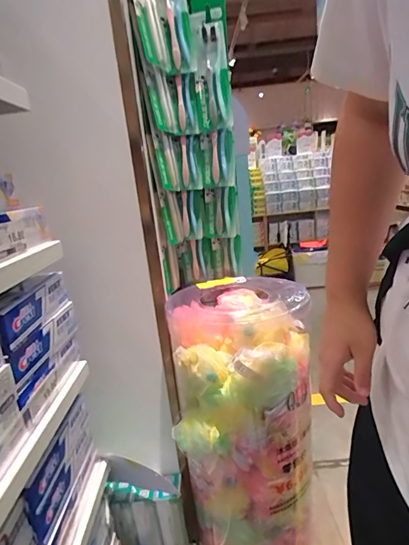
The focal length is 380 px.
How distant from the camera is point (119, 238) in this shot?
0.964 metres

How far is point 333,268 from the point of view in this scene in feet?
1.636

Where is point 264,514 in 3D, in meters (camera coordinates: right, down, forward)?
(0.127, 0.508, 0.751)

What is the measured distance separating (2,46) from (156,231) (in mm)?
393

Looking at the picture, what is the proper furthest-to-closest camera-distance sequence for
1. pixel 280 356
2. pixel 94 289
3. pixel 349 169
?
1. pixel 94 289
2. pixel 280 356
3. pixel 349 169

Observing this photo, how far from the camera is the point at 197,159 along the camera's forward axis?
0.876 metres

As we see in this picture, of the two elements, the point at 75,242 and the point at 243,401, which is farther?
the point at 75,242

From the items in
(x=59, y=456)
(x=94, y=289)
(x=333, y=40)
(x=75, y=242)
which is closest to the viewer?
(x=333, y=40)

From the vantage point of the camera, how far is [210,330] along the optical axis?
0.746 m

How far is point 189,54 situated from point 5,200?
49.3 cm

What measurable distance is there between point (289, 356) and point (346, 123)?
0.405 meters

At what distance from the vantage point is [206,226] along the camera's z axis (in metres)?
0.928

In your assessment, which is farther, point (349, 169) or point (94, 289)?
point (94, 289)

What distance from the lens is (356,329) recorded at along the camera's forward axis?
48.0 cm

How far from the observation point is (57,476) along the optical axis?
549mm

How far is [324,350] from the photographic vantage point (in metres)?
0.499

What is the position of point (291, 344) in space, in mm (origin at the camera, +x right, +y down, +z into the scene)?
(174, 145, 748)

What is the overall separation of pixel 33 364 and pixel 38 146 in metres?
0.369

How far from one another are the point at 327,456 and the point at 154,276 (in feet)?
3.807

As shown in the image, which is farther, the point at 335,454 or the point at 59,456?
the point at 335,454

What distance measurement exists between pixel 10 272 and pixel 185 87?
57.6 centimetres

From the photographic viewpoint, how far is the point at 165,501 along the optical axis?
825 millimetres

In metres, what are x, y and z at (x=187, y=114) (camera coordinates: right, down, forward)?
(-0.037, -0.333, 0.845)
